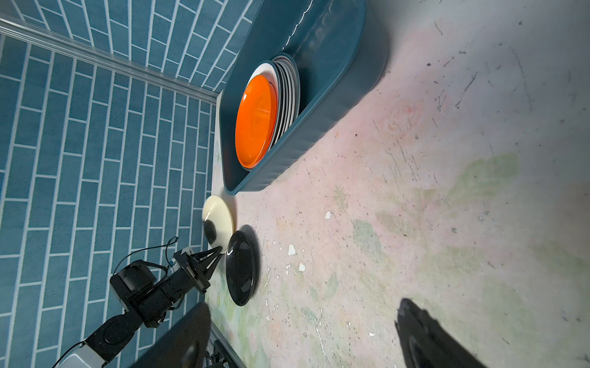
Would you say the dark teal plastic bin at (332, 36) is less than 60 centimeters from the gripper's fingertips?
=> Yes.
To center the orange plate at (257, 113) on the gripper's axis, what sideways and vertical motion is required?
=> Left: 7.4 centimeters / up: 3.8 centimeters.
Operator check: the black plate at (240, 266) left or right of TCP?
=> Left.
How far is the orange plate at (257, 113) beyond where the jaws currently end, along the gripper axis?
=> 34.4 centimeters.
Would moving the gripper 10 centimeters in its pointing direction leave it still before the black plate at (240, 266)?
=> Yes.
